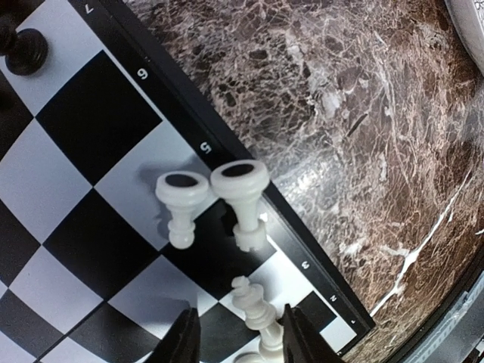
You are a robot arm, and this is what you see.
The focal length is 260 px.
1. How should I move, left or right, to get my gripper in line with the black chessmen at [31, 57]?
left
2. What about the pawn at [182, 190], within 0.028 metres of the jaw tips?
no
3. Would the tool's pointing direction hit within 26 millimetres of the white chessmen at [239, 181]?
no
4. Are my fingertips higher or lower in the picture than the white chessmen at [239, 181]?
lower
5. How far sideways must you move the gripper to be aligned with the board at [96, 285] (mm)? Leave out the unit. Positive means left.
54
